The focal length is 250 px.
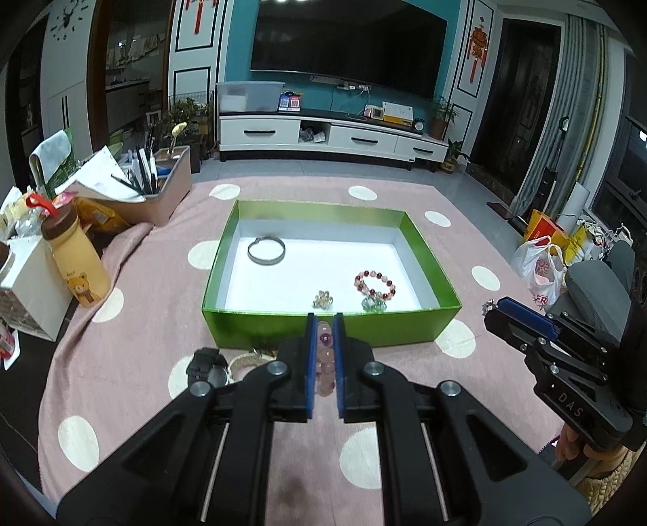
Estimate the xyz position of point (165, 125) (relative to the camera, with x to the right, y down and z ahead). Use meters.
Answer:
(-1.198, -0.997, 1.414)

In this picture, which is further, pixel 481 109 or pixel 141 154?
pixel 481 109

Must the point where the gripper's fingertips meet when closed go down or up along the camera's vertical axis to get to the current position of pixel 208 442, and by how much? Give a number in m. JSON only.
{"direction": "down", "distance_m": 0.021}

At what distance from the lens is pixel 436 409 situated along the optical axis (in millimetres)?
62

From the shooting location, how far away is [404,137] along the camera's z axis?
1903 millimetres

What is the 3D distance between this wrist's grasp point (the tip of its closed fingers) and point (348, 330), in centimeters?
12.4

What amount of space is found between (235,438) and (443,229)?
574 millimetres

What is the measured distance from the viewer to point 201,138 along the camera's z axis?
4.931ft

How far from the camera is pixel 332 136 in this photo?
1.788 meters

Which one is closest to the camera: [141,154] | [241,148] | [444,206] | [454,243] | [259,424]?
[259,424]

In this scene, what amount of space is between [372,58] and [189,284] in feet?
7.284

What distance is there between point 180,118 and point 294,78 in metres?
0.969

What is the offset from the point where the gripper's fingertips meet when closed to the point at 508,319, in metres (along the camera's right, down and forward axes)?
(0.130, 0.010, 0.005)

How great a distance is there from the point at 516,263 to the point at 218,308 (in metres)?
1.192

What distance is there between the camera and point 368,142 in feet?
6.163

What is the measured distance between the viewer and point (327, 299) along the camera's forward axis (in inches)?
12.34

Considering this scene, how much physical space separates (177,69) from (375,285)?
220.3cm

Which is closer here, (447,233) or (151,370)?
(151,370)

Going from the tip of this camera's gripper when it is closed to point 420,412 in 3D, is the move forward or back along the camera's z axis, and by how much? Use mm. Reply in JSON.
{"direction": "back", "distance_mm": 66}

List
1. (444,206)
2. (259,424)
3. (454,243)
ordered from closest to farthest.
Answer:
(259,424), (454,243), (444,206)

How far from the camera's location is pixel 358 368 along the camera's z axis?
7.9 cm

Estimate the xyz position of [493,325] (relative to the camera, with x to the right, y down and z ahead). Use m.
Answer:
(0.124, 0.051, 0.145)

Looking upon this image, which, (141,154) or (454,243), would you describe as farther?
(454,243)

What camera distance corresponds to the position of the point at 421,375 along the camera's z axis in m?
0.257

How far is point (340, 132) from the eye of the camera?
177.7cm

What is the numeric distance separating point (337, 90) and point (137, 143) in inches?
93.16

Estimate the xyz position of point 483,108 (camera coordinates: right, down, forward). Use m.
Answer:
(1.843, -1.705, 2.047)
